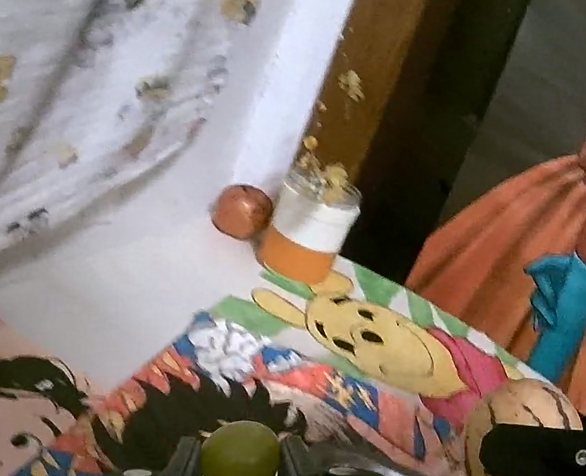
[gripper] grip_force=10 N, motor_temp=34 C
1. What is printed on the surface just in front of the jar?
It has a yellow cartoon character with a pinkish-red top on it.
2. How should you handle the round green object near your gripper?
Grip it gently to avoid squashing it
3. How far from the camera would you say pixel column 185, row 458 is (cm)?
Approximately 11.5 cm.
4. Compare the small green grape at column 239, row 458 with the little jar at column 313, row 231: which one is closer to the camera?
The small green grape, by the look of it.
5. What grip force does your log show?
10 N
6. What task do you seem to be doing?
Picking up a round green object
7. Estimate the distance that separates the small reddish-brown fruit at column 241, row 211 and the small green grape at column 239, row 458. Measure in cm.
I get 43.5 cm.
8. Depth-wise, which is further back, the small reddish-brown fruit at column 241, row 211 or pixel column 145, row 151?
Looks like the small reddish-brown fruit at column 241, row 211.
